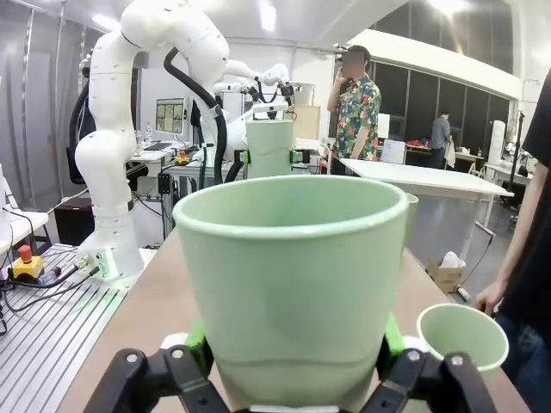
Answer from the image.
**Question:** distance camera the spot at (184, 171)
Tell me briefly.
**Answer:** Roughly 2.22 m.

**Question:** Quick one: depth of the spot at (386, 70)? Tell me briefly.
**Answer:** Close to 5.03 m.

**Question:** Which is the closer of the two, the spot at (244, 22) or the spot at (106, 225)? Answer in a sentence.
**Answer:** The spot at (106, 225) is in front.

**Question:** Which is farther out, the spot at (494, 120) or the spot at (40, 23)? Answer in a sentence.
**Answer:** The farther one is the spot at (494, 120).

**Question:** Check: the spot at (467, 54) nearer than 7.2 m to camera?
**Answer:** yes

